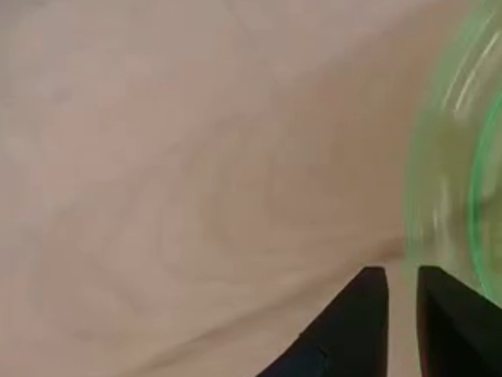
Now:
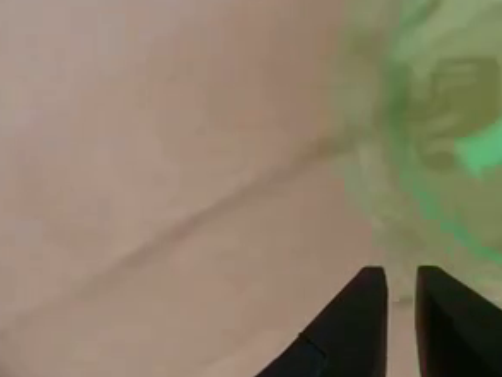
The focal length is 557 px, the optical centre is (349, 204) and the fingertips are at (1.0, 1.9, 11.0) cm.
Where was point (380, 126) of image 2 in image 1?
[457, 229]
